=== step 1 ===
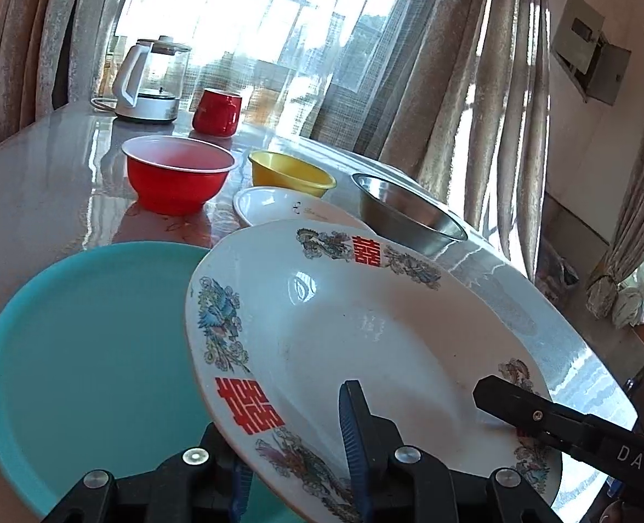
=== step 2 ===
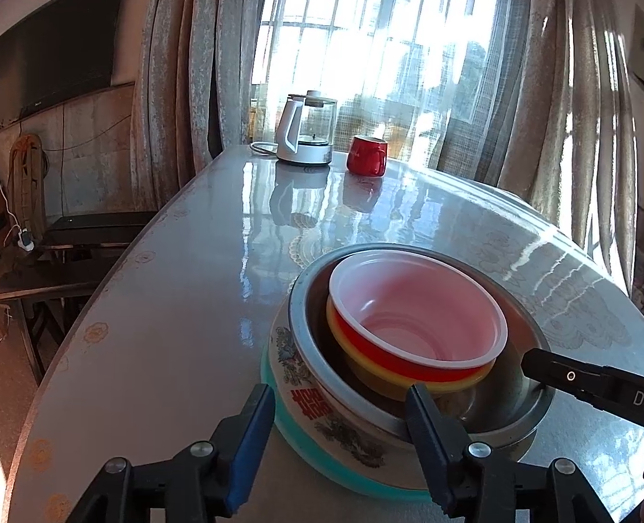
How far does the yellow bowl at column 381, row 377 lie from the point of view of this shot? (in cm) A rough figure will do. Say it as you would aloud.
Fourteen centimetres.
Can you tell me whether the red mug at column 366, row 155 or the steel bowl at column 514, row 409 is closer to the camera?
The steel bowl.
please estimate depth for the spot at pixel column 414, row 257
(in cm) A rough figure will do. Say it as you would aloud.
Twenty-two centimetres.
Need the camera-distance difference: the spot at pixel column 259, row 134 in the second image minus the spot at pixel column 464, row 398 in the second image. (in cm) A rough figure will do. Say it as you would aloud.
Eighty-nine centimetres.
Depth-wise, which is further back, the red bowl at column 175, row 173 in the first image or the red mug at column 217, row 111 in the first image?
The red mug.
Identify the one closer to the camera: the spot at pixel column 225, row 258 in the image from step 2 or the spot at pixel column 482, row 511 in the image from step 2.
The spot at pixel column 482, row 511 in the image from step 2.
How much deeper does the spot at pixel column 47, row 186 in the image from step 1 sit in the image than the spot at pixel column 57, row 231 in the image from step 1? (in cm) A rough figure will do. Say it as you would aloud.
Five centimetres.
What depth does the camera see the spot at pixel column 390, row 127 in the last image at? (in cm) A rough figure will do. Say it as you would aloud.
One hundred eight centimetres.
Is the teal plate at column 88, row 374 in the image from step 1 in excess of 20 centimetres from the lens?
No.
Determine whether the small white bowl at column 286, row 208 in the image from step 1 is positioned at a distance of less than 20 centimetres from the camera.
No.
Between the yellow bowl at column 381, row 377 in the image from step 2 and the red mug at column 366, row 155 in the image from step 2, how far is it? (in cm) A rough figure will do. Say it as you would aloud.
Fifty-eight centimetres.
